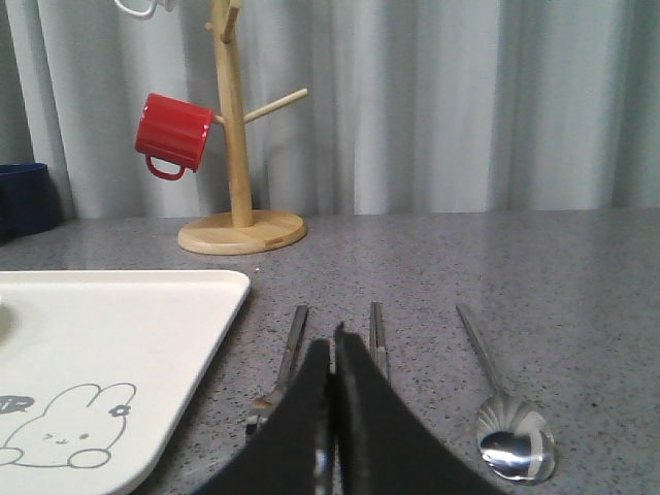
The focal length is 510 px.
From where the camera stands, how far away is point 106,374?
327mm

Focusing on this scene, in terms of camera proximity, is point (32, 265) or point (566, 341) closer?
point (566, 341)

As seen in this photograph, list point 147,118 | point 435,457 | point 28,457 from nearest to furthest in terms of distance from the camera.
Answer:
1. point 435,457
2. point 28,457
3. point 147,118

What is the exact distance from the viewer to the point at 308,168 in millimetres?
676

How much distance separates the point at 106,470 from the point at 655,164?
0.686 m

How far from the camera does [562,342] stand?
34.9 cm

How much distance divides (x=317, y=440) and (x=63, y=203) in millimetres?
727

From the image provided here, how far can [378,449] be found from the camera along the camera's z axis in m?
0.071

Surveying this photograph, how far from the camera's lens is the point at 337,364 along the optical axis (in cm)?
9.9

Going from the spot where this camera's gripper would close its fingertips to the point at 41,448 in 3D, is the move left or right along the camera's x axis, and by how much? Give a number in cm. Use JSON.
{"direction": "left", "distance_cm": 15.0}

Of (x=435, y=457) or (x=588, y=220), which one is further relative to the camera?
(x=588, y=220)

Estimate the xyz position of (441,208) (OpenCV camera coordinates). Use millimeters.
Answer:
(155, -36, 686)

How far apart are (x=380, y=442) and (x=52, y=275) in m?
0.476

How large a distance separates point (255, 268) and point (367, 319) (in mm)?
153

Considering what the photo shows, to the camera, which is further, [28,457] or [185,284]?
[185,284]

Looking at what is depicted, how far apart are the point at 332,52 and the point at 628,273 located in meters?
0.414

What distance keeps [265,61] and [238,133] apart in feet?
0.409

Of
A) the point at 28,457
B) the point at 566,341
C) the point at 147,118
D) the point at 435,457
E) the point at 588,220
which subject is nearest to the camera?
the point at 435,457

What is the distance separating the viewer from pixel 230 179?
1.908ft

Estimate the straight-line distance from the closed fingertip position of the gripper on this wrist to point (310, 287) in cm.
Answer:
33.8

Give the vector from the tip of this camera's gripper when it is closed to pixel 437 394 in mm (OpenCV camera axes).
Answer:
(62, 61, 181)

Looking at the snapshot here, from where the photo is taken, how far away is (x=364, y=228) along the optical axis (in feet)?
2.039

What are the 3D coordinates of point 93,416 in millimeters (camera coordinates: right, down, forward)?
(-131, 101, 287)

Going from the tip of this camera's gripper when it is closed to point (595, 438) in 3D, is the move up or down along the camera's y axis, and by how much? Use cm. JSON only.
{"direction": "down", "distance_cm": 7.1}

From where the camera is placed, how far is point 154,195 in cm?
70.5

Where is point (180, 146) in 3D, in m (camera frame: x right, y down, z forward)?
(-0.150, -0.091, 0.523)

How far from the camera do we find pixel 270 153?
2.193 feet
